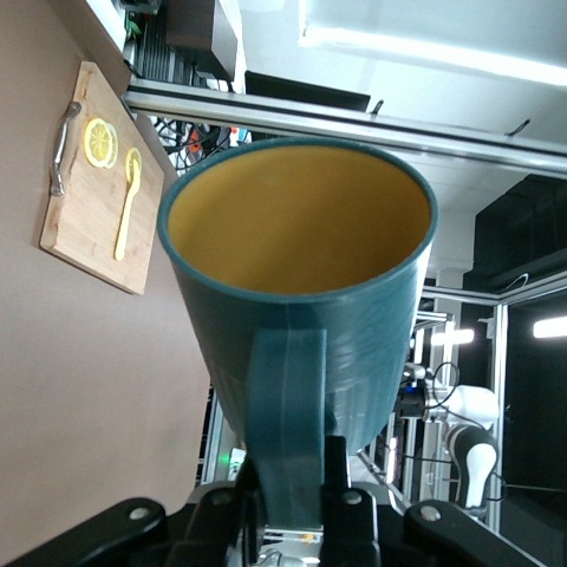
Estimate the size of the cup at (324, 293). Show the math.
True span: about 10.0 cm
Edge pixels: (269, 140), (375, 435)
Span in the image = sqrt((375 - 269)^2 + (435 - 140)^2) = 313 px
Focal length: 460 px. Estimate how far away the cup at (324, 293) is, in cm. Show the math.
Depth = focal length * true span / span in the image = 460 * 10.0 / 313 = 14.7 cm
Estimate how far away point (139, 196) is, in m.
0.75
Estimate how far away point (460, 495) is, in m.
1.15
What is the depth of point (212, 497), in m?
0.12
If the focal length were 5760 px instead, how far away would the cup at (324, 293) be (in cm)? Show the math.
Depth = focal length * true span / span in the image = 5760 * 10.0 / 313 = 184.0 cm
